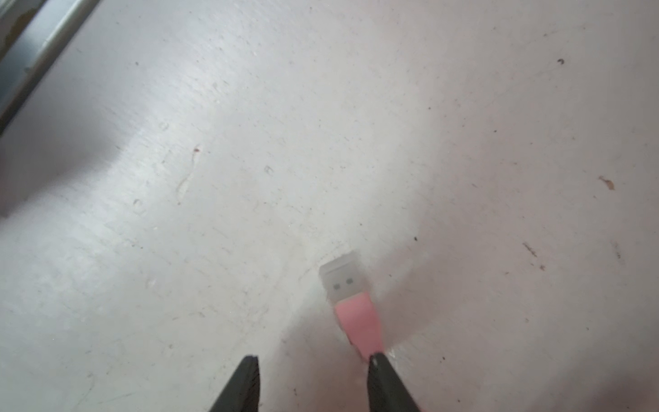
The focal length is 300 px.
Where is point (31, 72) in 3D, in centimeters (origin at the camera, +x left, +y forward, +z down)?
(11.2, 10.7, -4.7)

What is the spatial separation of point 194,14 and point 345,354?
0.15 meters

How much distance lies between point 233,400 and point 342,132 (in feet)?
0.33

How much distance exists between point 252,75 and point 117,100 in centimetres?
5.3

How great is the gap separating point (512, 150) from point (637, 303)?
0.11 m

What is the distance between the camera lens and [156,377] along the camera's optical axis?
0.396 feet

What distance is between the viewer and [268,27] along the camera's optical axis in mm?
126

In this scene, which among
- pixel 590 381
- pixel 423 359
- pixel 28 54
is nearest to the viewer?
pixel 28 54

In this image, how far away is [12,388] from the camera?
109mm

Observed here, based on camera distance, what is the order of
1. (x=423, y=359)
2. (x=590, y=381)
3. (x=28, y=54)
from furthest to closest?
1. (x=590, y=381)
2. (x=423, y=359)
3. (x=28, y=54)

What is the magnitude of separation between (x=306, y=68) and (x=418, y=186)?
0.07 m

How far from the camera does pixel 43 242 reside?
110 mm

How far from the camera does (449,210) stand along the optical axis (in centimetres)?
14.8

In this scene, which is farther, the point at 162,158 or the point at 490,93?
the point at 490,93

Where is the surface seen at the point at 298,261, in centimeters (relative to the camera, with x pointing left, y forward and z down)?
(1.4, 13.2, 2.2)

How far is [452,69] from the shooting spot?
146 millimetres

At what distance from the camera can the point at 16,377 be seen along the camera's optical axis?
109 millimetres

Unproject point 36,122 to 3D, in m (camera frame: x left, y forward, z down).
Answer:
(0.110, 0.108, -0.030)

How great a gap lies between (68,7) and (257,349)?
0.15m

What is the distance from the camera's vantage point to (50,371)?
0.367 ft

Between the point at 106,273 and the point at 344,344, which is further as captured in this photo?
the point at 344,344

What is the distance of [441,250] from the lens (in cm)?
14.7

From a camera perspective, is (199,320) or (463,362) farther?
(463,362)
